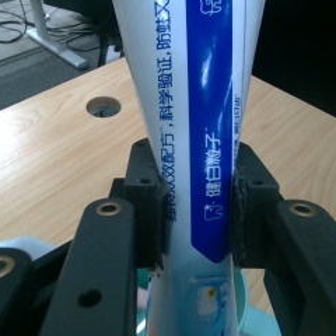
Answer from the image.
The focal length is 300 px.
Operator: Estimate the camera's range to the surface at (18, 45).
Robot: In camera coordinates, the surface at (18, 45) has a depth of 163 centimeters.
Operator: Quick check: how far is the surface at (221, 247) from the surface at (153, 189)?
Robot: Measured point to point, the surface at (221, 247) and the surface at (153, 189) are 3 centimeters apart.
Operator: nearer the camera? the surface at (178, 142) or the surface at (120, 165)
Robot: In the comparison between the surface at (178, 142) and the surface at (120, 165), the closer to the camera is the surface at (178, 142).
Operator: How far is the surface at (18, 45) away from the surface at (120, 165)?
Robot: Going straight from the surface at (18, 45) to the surface at (120, 165) covers 162 centimeters.
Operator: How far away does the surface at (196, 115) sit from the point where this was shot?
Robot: The camera sees the surface at (196, 115) at a depth of 8 centimeters.
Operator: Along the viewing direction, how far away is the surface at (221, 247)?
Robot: The camera is separated from the surface at (221, 247) by 9 centimeters.
